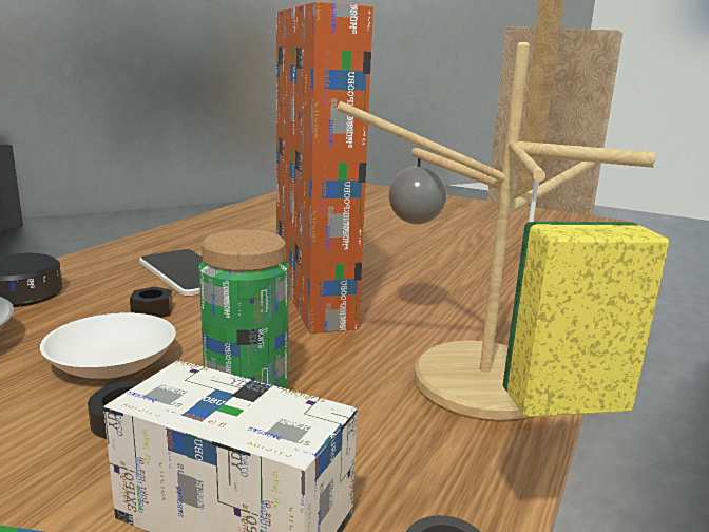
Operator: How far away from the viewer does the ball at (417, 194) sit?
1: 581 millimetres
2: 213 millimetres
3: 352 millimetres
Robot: 1
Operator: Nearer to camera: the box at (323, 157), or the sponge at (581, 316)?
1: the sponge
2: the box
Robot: 1
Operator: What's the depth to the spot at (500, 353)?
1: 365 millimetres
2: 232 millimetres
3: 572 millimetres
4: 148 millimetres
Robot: 3
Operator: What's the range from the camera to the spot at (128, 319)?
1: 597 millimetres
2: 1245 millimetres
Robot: 1
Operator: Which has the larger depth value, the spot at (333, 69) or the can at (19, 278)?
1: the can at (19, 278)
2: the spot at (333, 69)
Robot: 1
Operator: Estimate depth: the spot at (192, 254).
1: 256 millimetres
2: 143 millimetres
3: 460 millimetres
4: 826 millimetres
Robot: 4
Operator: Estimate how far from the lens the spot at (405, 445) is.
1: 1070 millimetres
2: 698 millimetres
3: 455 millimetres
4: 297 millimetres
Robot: 3
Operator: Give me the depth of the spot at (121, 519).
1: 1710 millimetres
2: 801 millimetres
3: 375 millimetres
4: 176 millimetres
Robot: 3
